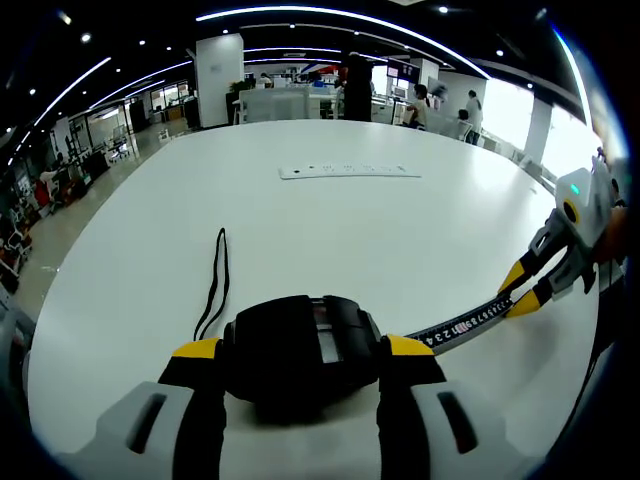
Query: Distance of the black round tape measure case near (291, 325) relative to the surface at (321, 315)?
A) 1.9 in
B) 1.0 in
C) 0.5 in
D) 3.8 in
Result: C)
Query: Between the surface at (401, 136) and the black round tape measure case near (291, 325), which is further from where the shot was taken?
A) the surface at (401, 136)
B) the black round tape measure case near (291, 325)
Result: A)
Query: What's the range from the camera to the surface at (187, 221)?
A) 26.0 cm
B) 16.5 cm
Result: A)
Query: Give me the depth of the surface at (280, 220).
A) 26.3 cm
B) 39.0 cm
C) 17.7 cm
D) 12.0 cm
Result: A)
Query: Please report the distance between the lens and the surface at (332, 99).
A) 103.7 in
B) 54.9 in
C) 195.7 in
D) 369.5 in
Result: A)
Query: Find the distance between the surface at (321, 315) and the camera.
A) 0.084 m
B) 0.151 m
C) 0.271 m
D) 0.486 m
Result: A)
